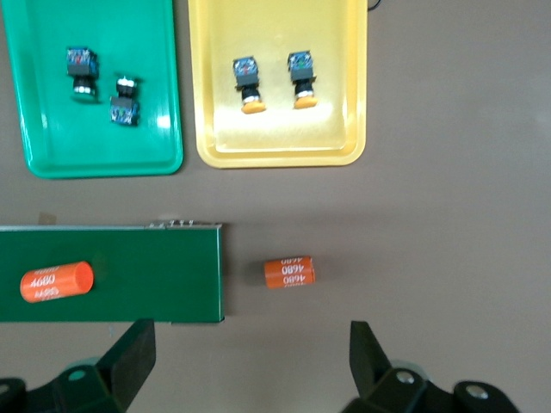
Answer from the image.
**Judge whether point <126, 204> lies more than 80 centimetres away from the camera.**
Nope

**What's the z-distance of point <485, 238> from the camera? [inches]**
22.4 inches from the camera.

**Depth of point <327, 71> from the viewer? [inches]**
Depth: 20.9 inches.

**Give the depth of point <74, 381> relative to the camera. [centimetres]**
That's 10.2 centimetres.

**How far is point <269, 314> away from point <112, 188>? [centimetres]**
approx 34.5 centimetres

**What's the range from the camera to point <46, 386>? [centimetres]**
The depth is 10.4 centimetres.

